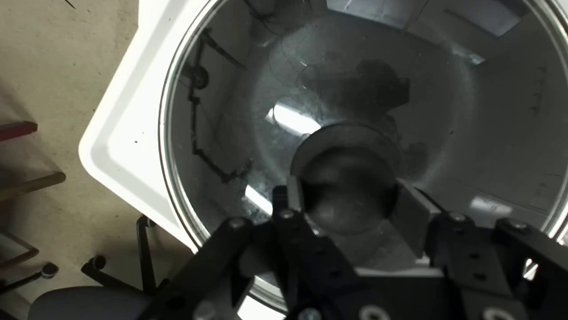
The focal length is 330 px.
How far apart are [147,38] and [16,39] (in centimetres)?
123.0

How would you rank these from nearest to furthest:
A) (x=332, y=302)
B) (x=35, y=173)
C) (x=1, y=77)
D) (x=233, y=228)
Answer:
1. (x=332, y=302)
2. (x=233, y=228)
3. (x=1, y=77)
4. (x=35, y=173)

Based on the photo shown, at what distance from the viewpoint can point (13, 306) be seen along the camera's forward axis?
5.734ft

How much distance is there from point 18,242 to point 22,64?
0.88 meters

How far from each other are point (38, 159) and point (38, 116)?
7.55 inches

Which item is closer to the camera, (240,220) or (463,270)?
(463,270)

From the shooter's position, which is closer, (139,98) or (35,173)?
(139,98)

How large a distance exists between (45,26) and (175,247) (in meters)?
0.94

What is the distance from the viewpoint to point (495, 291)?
3.16 inches

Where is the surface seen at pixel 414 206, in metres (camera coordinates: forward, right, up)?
(0.141, 0.056, -0.020)

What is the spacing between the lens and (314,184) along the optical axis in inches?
6.26

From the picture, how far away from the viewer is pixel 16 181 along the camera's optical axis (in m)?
1.41

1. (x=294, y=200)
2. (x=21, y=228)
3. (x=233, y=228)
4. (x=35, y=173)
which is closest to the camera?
(x=233, y=228)

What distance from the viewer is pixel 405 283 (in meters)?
0.09

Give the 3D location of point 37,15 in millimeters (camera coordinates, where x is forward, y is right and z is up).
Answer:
(1098, -835, 491)

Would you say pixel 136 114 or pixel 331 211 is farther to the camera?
pixel 136 114

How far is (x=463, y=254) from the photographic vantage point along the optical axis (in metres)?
0.10

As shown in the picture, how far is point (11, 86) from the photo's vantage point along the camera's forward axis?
1229 mm

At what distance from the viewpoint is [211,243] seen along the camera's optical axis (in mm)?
107

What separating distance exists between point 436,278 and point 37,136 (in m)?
1.58

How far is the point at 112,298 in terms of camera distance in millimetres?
1087

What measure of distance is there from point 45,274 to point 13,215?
310 millimetres

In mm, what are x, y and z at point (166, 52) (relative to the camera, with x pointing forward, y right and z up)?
(319, -116, 107)
